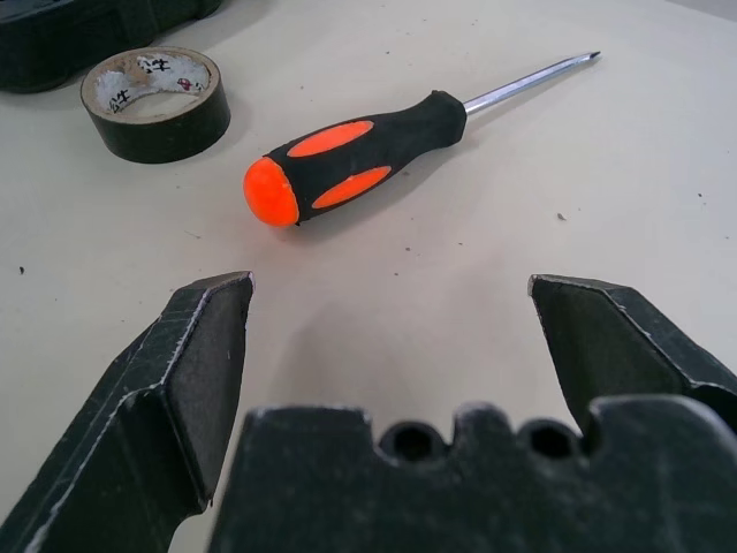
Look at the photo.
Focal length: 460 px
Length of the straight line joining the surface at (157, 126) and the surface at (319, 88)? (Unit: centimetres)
7.1 cm
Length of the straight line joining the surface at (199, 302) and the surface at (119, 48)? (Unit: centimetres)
18.9 cm
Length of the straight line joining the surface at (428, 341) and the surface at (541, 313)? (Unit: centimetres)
3.3 cm
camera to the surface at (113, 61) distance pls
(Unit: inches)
7.0 in
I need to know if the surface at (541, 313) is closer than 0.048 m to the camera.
no
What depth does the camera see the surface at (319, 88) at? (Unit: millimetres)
197 mm
